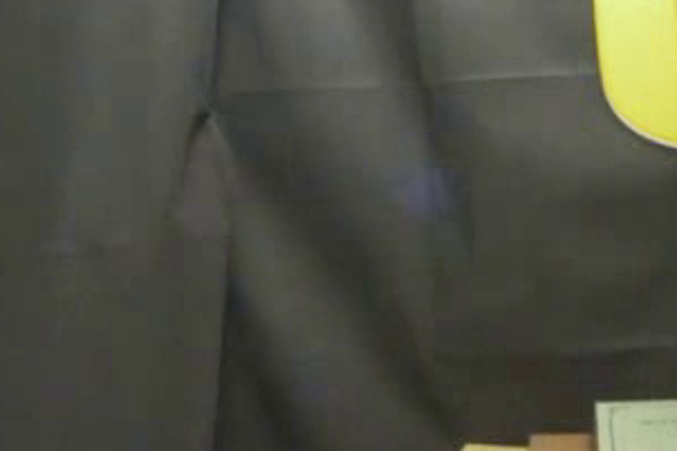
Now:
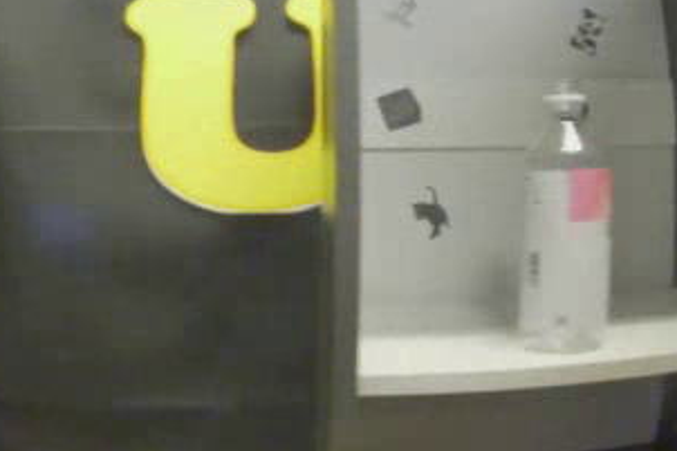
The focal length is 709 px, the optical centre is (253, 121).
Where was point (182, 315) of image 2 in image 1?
[645, 255]
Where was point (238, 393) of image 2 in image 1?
out of view
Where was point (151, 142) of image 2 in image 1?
[611, 84]
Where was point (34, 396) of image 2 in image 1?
[492, 346]
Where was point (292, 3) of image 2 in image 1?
out of view
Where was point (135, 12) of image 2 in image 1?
out of view
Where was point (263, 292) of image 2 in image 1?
out of view
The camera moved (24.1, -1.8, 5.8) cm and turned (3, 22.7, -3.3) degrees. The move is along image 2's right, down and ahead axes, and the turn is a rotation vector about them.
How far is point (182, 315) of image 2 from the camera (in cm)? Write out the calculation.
Match in image 1: (645, 255)
Lens distortion: too large to triangulate
Depth by eye ≈ 88.7 cm
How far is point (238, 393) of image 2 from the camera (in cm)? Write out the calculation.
Match in image 1: out of view, so can't triangulate
Depth by eye ≈ 86.6 cm
